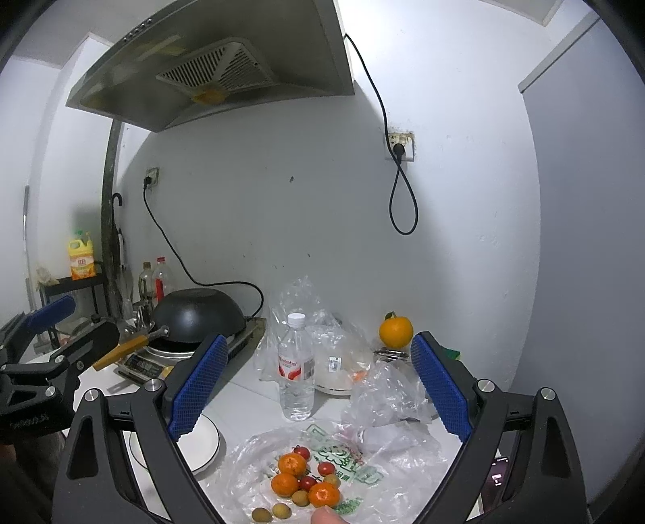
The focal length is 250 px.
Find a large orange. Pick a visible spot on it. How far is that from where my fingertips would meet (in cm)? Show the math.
Where the fingertips would meet: at (320, 331), depth ≈ 12.9 cm
Large orange: at (395, 331), depth ≈ 61.8 cm
Ahead = object depth - fingertip depth = 61.8 - 12.9 = 48.9 cm
Right of the fingertips ≈ 20.3 cm
Down from the fingertips ≈ 14.6 cm
Distance = √(ahead² + right² + down²) = √(48.9² + 20.3² + 14.6²) = 54.9 cm
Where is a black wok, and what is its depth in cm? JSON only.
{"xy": [200, 315], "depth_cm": 59.5}
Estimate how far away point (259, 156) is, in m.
0.761
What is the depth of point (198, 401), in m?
0.076
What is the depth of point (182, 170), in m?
0.835
